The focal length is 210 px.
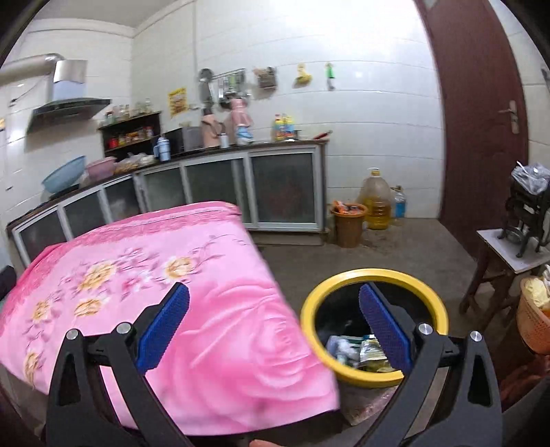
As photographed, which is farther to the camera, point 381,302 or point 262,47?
point 262,47

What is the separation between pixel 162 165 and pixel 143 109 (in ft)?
3.710

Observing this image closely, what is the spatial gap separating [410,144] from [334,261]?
1.279m

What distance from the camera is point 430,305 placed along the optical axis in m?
0.300

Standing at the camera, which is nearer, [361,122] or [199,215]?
[199,215]

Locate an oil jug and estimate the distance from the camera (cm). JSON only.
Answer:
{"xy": [376, 203], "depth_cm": 159.4}

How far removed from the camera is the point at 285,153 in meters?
1.315

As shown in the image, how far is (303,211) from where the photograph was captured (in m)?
1.465

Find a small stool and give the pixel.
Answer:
[509,258]

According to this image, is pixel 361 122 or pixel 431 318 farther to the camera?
pixel 361 122

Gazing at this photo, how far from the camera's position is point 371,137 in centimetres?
160.0

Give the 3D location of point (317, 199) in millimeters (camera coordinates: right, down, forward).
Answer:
(281, -162, 1374)

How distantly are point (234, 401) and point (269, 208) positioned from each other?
139.4 cm

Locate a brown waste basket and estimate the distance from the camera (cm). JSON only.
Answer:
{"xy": [349, 225], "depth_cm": 138.4}

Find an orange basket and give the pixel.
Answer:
(535, 323)

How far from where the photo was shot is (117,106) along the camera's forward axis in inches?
69.79

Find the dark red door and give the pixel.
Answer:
(481,138)

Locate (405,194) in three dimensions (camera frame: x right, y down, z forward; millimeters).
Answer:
(1223, -271, 1698)

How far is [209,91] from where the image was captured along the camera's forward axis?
5.725 feet

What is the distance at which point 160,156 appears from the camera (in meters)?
1.679

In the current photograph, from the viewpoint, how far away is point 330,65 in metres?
1.425

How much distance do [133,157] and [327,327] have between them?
7.795 feet
